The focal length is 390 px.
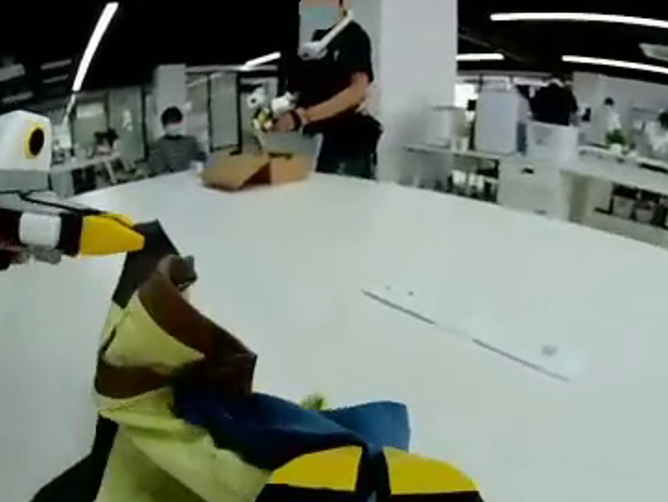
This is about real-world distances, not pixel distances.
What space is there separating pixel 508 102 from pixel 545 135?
30.8 centimetres

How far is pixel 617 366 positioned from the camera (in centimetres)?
32.4

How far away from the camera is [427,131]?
105.43 inches

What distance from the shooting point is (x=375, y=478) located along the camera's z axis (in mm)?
99

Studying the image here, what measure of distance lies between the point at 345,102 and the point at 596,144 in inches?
170.74

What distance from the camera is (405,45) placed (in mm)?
2710

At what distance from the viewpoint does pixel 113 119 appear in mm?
5214

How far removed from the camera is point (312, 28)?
1.47 meters

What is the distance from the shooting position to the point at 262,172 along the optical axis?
128.9 cm

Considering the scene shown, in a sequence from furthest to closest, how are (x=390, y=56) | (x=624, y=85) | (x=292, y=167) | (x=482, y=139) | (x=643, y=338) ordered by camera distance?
(x=624, y=85)
(x=390, y=56)
(x=482, y=139)
(x=292, y=167)
(x=643, y=338)

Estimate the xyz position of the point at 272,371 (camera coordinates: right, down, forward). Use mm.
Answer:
(-62, 118, 368)

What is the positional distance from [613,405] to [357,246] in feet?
1.66

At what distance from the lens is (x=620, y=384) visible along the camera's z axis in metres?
0.30

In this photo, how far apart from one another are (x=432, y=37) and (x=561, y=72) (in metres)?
4.12

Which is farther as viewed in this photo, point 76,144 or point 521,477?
point 76,144

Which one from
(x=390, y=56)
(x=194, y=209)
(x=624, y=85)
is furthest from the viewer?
(x=624, y=85)

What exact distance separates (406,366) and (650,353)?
0.30 metres

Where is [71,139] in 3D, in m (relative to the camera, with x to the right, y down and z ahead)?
(-4.070, -1.737, 4.861)

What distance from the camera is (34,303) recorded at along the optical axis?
51.1 cm

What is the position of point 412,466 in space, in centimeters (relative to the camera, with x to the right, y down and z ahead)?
(2.0, 5.8, 9.3)

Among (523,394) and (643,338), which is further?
(643,338)

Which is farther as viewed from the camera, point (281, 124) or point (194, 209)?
point (281, 124)

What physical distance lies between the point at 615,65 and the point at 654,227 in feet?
11.01
